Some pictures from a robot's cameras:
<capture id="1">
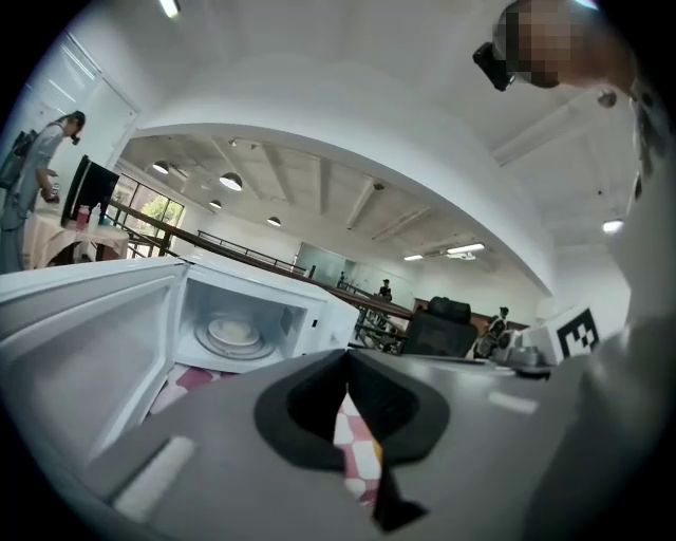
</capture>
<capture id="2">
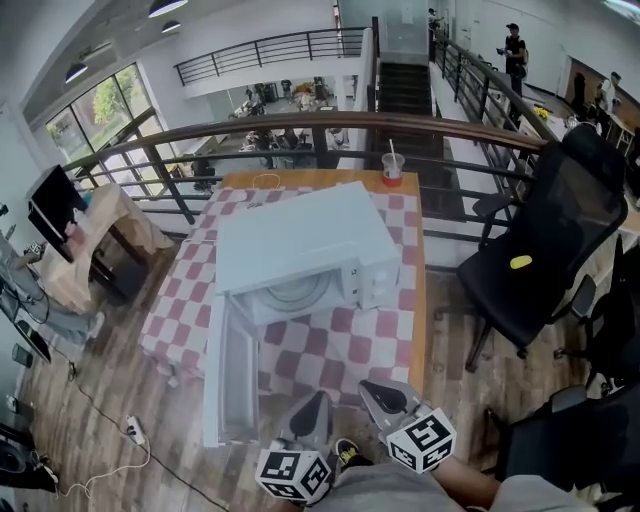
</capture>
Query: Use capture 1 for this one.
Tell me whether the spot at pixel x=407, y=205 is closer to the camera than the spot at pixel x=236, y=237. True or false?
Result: True
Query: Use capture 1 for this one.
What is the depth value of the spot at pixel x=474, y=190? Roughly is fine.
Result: The spot at pixel x=474, y=190 sits about 5ft away.
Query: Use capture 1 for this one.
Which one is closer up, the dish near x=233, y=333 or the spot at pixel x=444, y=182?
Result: Looks like the dish near x=233, y=333.
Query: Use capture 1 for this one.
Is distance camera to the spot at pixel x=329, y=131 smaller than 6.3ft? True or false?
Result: True
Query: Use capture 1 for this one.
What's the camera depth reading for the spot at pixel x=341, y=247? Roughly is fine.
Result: That's 20ft.
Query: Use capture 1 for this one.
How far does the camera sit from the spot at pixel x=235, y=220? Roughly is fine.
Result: 16ft from the camera.
